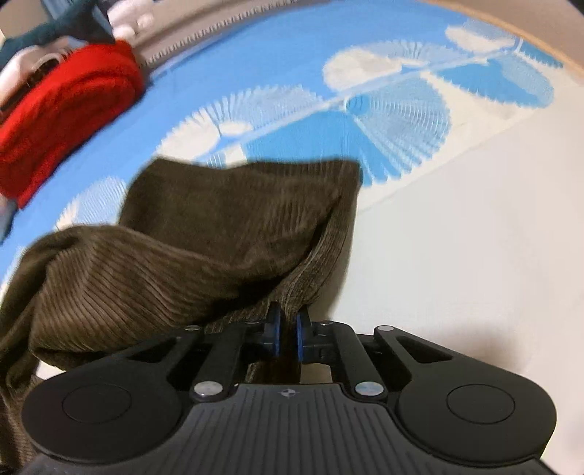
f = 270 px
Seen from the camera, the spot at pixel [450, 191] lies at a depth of 21.2 cm.
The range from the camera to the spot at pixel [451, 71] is 30.4 cm.
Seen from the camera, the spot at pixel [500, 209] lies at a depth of 18.9 cm.
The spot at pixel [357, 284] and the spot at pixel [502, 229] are 13.7 cm apart.
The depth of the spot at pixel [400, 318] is 17.6 cm.
